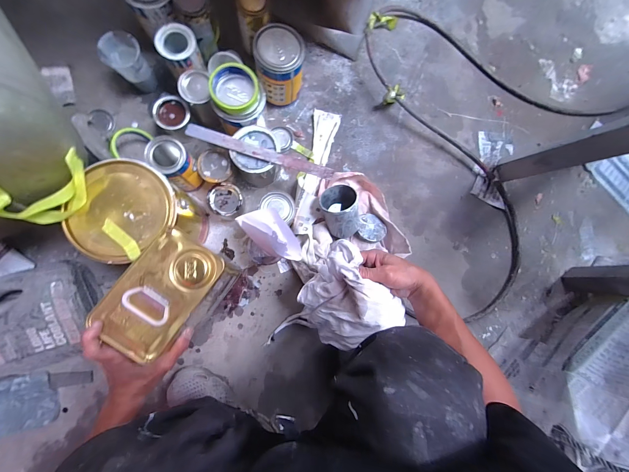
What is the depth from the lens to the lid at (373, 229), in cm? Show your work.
Edge pixels: (357, 230), (386, 230)
Physical size across the line of sight ≈ 7.2 cm
Size in pixels = 386 − 357 = 29 px
Focal length ≈ 260 px
Depth = focal length × physical size ÷ size in pixels = 260 × 7.2 ÷ 29 = 64.6 cm
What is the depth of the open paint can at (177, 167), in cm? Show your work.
Edge pixels: (148, 142), (202, 183)
Physical size across the line of sight ≈ 14.6 cm
Size in pixels = √((202 − 148)² + (183 − 142)²) = 68 px
Depth = focal length × physical size ÷ size in pixels = 260 × 14.6 ÷ 68 = 55.8 cm
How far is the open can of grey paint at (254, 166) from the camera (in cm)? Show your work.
Edge pixels: (254, 124), (254, 186)
Physical size across the line of sight ≈ 13.8 cm
Size in pixels = 186 − 124 = 62 px
Depth = focal length × physical size ÷ size in pixels = 260 × 13.8 ÷ 62 = 57.9 cm
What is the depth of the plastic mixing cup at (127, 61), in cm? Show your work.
Edge pixels: (99, 39), (157, 83)
Physical size across the line of sight ≈ 16.2 cm
Size in pixels = √((157 − 99)² + (83 − 39)²) = 73 px
Depth = focal length × physical size ÷ size in pixels = 260 × 16.2 ÷ 73 = 57.7 cm
